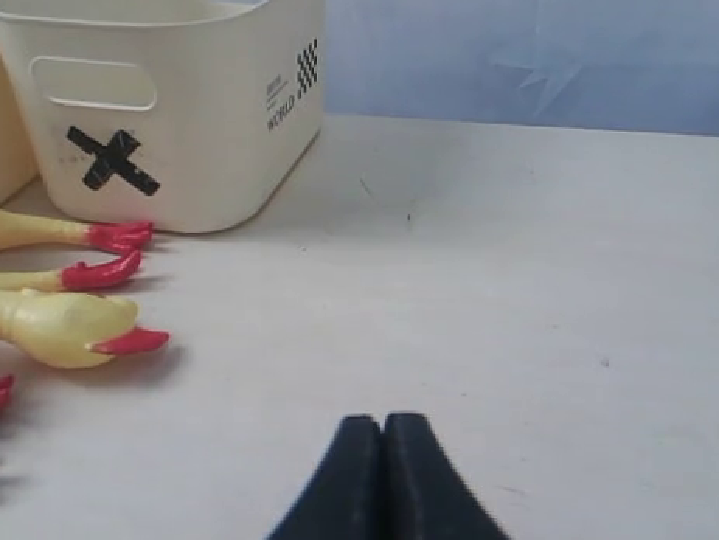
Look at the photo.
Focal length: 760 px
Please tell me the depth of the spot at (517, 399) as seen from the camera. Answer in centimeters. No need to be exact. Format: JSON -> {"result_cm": 38}
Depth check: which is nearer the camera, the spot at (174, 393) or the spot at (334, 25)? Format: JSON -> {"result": "spot at (174, 393)"}
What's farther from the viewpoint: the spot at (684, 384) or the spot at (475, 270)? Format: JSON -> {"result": "spot at (475, 270)"}
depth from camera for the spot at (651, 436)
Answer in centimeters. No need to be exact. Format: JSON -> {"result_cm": 35}
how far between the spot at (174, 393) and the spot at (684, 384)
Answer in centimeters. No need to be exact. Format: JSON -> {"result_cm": 26}
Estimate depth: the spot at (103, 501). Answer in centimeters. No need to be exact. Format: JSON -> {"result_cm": 33}
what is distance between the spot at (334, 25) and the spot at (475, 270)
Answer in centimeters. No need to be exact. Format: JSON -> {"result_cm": 41}
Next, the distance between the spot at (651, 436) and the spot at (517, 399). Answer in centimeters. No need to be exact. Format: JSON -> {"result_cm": 6}
